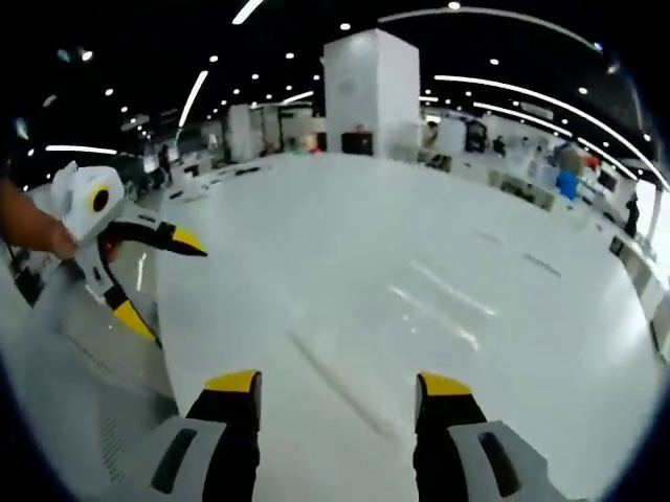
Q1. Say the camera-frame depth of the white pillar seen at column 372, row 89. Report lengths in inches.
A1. 66.1 inches

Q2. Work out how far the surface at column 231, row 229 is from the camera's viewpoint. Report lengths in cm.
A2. 43.2 centimetres

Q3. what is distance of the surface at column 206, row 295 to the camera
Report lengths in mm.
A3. 266 millimetres

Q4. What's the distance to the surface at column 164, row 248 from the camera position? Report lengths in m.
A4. 0.187 metres

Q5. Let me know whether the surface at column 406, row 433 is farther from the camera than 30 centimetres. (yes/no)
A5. no

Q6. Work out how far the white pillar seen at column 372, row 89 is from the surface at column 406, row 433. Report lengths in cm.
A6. 248.2 centimetres

